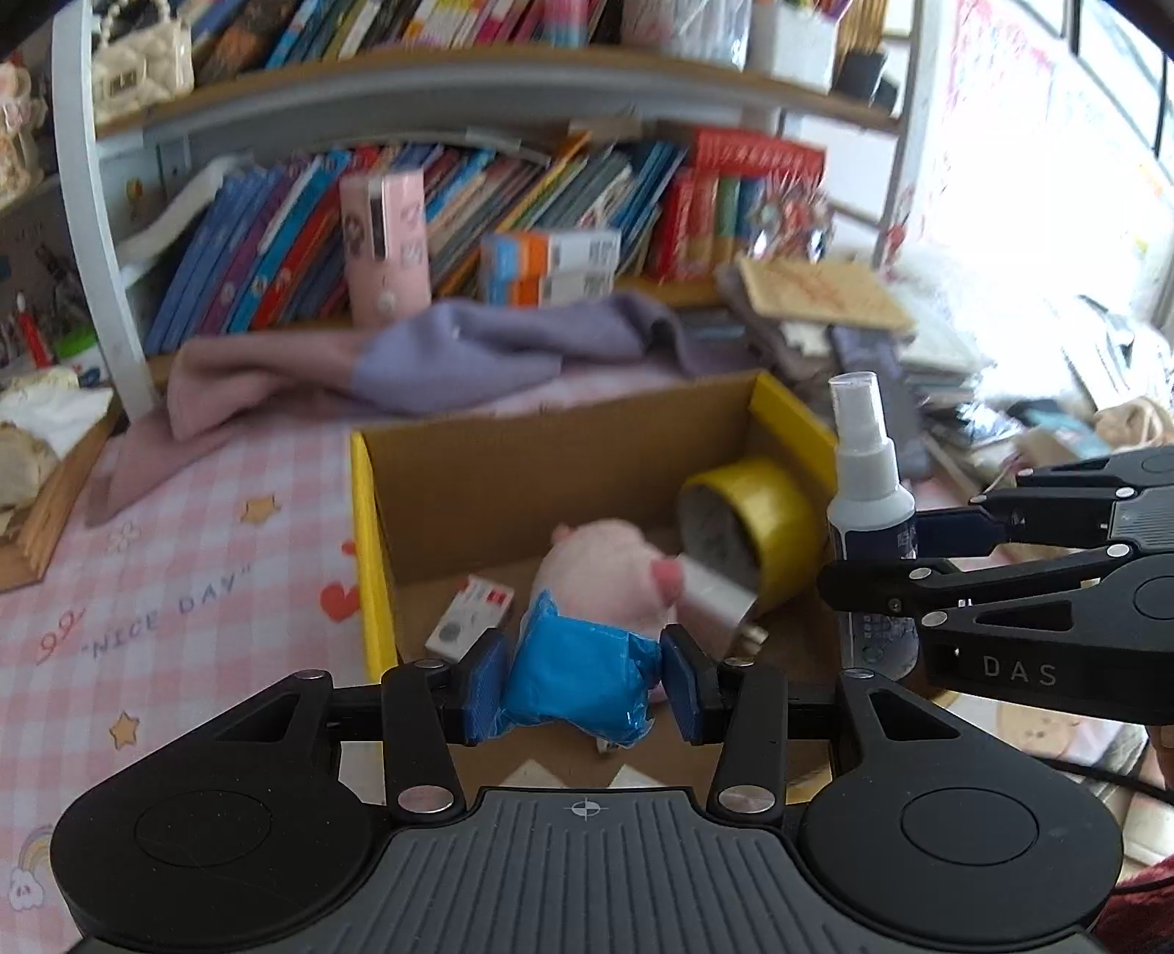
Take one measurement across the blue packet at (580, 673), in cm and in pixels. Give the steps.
True size ≈ 3.5 cm
Endpoints: (514, 659), (650, 689)
Size in pixels = √((650 - 514)² + (689 - 659)²) = 139 px
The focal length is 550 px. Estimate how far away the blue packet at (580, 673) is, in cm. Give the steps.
Depth = focal length · true size / size in pixels = 550 · 3.5 / 139 = 13.8 cm
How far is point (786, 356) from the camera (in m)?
0.49
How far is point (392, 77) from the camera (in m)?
0.41
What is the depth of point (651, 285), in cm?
64.3
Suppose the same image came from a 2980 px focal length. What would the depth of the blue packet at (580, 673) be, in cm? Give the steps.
Depth = focal length · true size / size in pixels = 2980 · 3.5 / 139 = 75.0 cm
